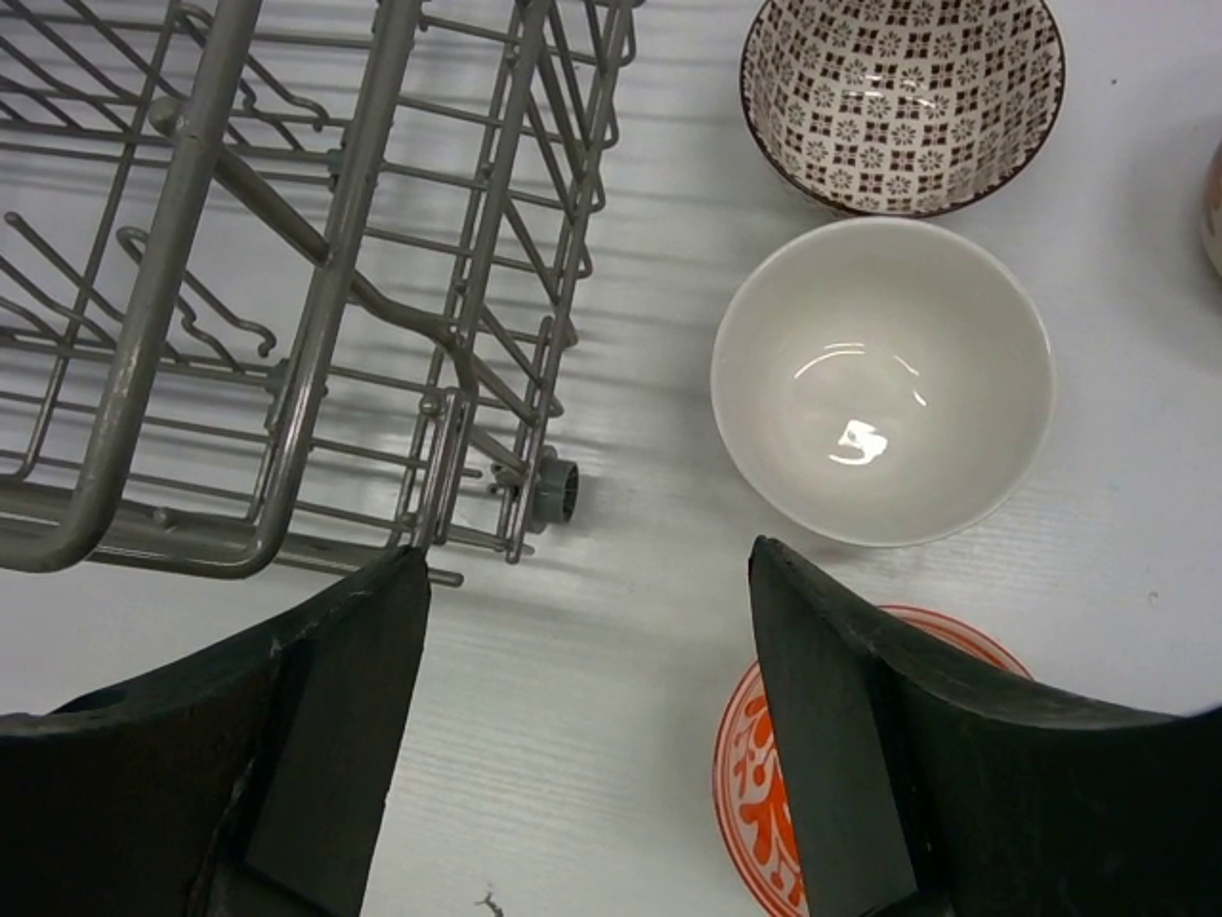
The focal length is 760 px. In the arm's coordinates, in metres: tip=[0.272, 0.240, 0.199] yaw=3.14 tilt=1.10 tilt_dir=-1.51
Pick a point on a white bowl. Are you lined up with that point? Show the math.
White bowl: at (881, 379)
Where the gripper would land, going straight down: (661, 601)
Gap right in the image ≈ 0.092 m
Gap up in the image ≈ 0.085 m
Image right, in the arm's axes = (cos(yaw), sin(yaw)) = (cos(3.14), sin(3.14)) = (-1.000, 0.002)
Image up, in the arm's axes = (-sin(yaw), cos(yaw)) = (-0.002, -1.000)
Move = gap right * image right + gap up * image up = 0.092 * (-1.000, 0.002) + 0.085 * (-0.002, -1.000) = (-0.092, -0.085) m
Target = tip + move = (0.272, 0.240) + (-0.092, -0.085) = (0.180, 0.155) m
Length of the move = sqrt((-0.092)^2 + (-0.085)^2) = 0.125 m
Lined up (within 0.02 m)? 0.125 >= 0.02, so no
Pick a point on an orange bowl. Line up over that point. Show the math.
Orange bowl: at (757, 789)
Where the gripper would land, going straight down: (661, 601)
Gap right in the image ≈ 0.034 m
Gap up in the image ≈ -0.068 m
Image right, in the arm's axes = (cos(yaw), sin(yaw)) = (cos(3.14), sin(3.14)) = (-1.000, 0.002)
Image up, in the arm's axes = (-sin(yaw), cos(yaw)) = (-0.002, -1.000)
Move = gap right * image right + gap up * image up = 0.034 * (-1.000, 0.002) + (-0.068) * (-0.002, -1.000) = (-0.034, 0.068) m
Target = tip + move = (0.272, 0.240) + (-0.034, 0.068) = (0.238, 0.308) m
Length of the move = sqrt((-0.034)^2 + 0.068^2) = 0.076 m
Lined up to begin with (within 0.02 m)? 0.076 >= 0.02, so no
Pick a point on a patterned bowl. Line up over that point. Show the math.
Patterned bowl: at (900, 100)
Where the gripper would land, going straight down: (661, 601)
Gap right in the image ≈ 0.111 m
Gap up in the image ≈ 0.210 m
Image right, in the arm's axes = (cos(yaw), sin(yaw)) = (cos(3.14), sin(3.14)) = (-1.000, 0.002)
Image up, in the arm's axes = (-sin(yaw), cos(yaw)) = (-0.002, -1.000)
Move = gap right * image right + gap up * image up = 0.111 * (-1.000, 0.002) + 0.210 * (-0.002, -1.000) = (-0.111, -0.210) m
Target = tip + move = (0.272, 0.240) + (-0.111, -0.210) = (0.161, 0.030) m
Length of the move = sqrt((-0.111)^2 + (-0.210)^2) = 0.238 m
Lined up to begin with (within 0.02 m)? 0.238 >= 0.02, so no
